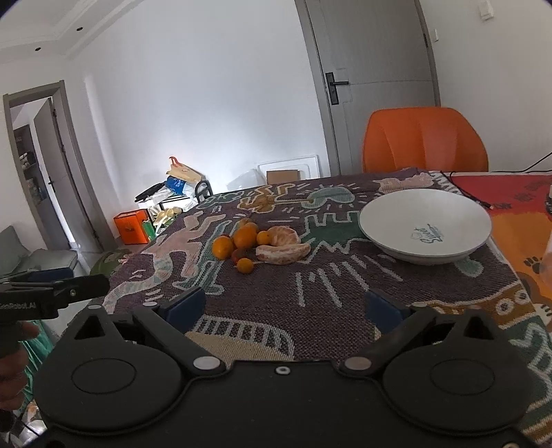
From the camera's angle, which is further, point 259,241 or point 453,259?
point 259,241

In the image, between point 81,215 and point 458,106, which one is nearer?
point 458,106

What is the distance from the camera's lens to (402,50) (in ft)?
4.386

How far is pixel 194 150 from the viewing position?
2.045 m

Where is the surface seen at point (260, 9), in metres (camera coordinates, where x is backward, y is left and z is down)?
(-1.375, 0.163, -1.597)

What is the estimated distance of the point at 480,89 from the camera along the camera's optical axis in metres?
0.868

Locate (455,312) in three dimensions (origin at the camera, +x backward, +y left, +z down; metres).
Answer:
(-0.219, -0.184, 0.091)

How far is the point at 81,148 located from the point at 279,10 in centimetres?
237.9

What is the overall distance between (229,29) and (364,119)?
48.46 inches

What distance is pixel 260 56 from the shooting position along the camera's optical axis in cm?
157.1

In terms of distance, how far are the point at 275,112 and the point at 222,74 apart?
530 millimetres

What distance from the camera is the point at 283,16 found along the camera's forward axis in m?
1.385

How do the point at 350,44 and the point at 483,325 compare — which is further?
the point at 350,44

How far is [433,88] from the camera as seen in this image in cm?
141.2

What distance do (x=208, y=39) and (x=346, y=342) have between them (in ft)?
7.073

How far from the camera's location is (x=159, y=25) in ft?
4.961

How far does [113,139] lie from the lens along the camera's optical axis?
214.0 cm
